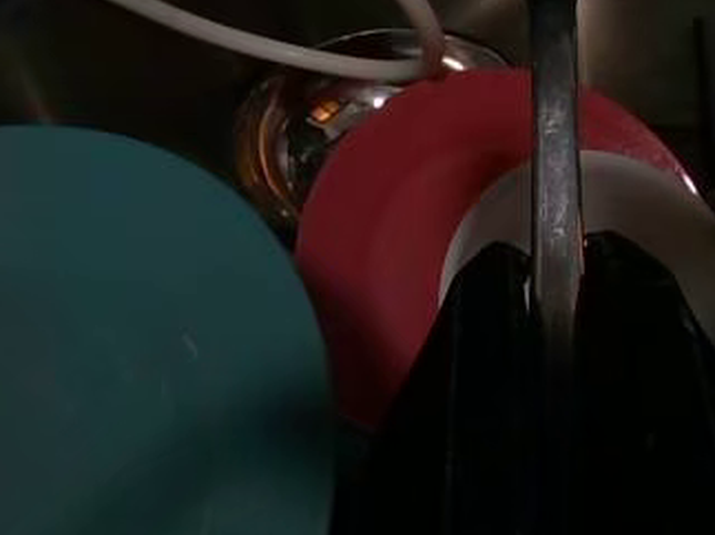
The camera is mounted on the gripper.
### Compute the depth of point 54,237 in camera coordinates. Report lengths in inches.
Roughly 9.0 inches

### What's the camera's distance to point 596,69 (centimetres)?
Roughly 53.9 centimetres

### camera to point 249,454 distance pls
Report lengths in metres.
Roughly 0.187 metres

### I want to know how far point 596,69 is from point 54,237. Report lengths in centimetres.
Roughly 39.9 centimetres

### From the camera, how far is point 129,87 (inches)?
Roughly 17.2 inches

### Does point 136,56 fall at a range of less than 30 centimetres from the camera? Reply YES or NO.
NO

